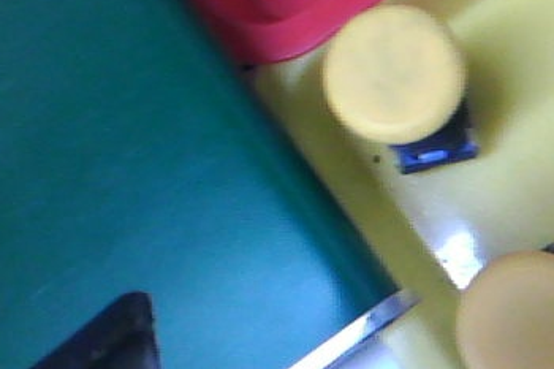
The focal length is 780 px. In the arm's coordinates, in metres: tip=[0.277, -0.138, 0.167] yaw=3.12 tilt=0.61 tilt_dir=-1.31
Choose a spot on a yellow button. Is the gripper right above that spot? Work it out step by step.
Yellow button: at (396, 73)
Going straight down, the gripper lands at: (456, 332)
Gap right in the picture ≈ -0.012 m
Gap up in the picture ≈ 0.067 m
Picture right, in the arm's axes = (cos(yaw), sin(yaw)) = (cos(3.12), sin(3.12)) = (-1.000, 0.022)
Picture up, in the arm's axes = (-sin(yaw), cos(yaw)) = (-0.022, -1.000)
Move = gap right × picture right + gap up × picture up = -0.012 × (-1.000, 0.022) + 0.067 × (-0.022, -1.000) = (0.011, -0.067) m
Goal = tip + move = (0.277, -0.138) + (0.011, -0.067) = (0.288, -0.205) m
Length of the move = √(0.011² + (-0.067)²) = 0.068 m
Lined up (within 0.02 m)? 0.068 ≥ 0.02, so no
